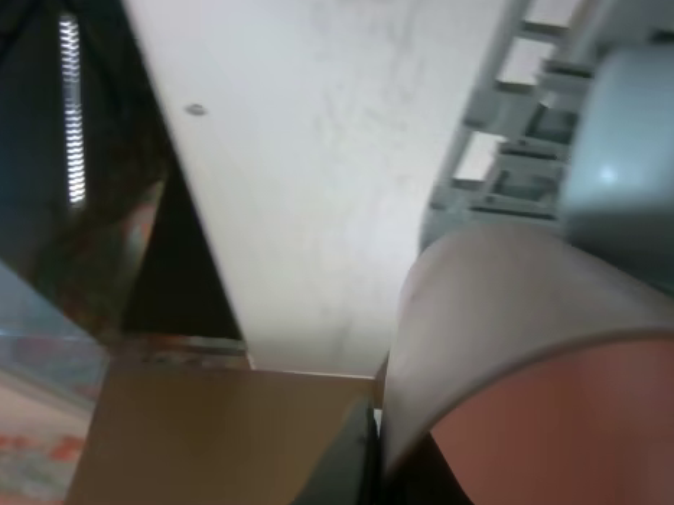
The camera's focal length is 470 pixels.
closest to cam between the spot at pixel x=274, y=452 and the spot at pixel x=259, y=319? the spot at pixel x=259, y=319
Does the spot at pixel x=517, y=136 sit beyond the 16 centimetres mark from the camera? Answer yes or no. yes
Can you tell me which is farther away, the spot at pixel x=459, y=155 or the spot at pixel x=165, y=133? the spot at pixel x=165, y=133
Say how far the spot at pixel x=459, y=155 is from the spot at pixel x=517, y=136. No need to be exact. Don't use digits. four centimetres
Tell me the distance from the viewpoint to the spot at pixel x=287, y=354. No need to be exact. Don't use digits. one hundred twenty-five centimetres
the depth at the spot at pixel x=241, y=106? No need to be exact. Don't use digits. fifty centimetres
